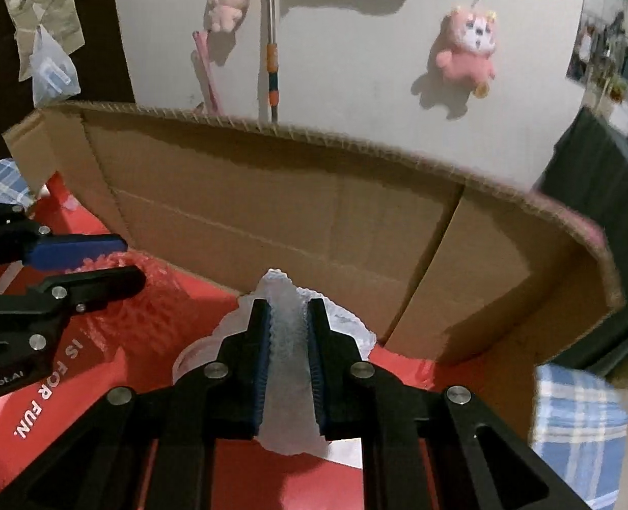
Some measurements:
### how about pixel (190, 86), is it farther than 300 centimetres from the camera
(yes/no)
no

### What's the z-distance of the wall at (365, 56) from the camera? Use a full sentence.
Measured from the camera, the wall at (365, 56) is 82.7 centimetres away.

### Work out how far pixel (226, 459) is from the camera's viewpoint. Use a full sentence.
Relative to the camera, pixel (226, 459) sits at a depth of 15.1 centimetres.

